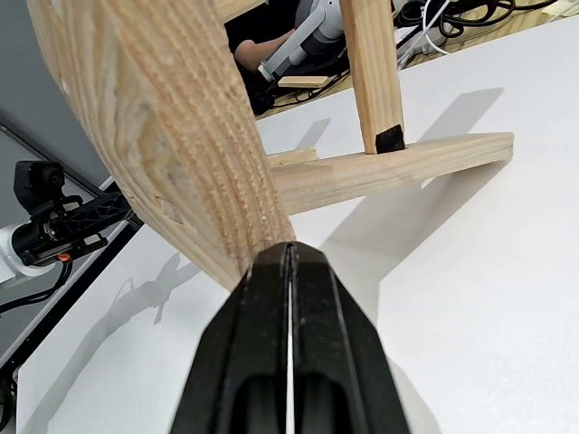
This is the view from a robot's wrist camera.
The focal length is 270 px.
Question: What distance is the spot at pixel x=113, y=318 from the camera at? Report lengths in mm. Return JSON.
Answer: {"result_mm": 446}

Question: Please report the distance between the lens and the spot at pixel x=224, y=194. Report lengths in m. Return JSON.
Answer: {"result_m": 0.092}

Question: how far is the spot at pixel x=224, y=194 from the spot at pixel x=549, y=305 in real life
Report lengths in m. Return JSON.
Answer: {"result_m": 0.175}

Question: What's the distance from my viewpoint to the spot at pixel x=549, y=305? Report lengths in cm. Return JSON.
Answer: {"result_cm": 14.3}

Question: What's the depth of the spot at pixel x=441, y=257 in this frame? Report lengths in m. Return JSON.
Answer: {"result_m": 0.194}

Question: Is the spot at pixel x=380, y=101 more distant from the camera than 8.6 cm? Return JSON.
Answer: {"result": true}

